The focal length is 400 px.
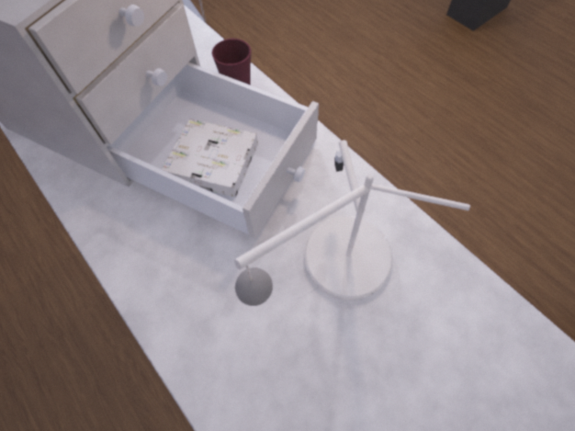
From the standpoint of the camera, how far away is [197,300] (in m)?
0.651

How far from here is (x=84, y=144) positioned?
673 mm

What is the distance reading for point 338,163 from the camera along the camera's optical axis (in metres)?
0.593

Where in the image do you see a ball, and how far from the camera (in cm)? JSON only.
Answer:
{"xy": [254, 287], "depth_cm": 42.2}

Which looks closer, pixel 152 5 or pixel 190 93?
pixel 152 5

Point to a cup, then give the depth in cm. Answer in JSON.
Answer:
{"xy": [233, 55], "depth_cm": 81.9}

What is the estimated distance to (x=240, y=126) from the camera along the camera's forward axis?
800mm

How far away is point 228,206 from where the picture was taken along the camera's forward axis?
2.058 ft

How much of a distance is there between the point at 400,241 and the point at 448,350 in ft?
0.609

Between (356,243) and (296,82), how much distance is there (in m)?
1.325

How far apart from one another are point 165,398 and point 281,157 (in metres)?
0.931

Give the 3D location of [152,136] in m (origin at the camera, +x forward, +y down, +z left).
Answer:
(0.794, -0.157, 0.267)

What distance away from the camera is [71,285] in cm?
139.8

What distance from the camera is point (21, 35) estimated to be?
1.505ft

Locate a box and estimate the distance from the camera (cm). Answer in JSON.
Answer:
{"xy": [212, 156], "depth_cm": 72.6}

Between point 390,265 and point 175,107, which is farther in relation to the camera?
point 175,107

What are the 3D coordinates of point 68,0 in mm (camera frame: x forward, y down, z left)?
(485, -262, 266)

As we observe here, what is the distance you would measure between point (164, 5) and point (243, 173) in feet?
0.977

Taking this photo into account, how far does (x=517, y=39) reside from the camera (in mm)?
1920
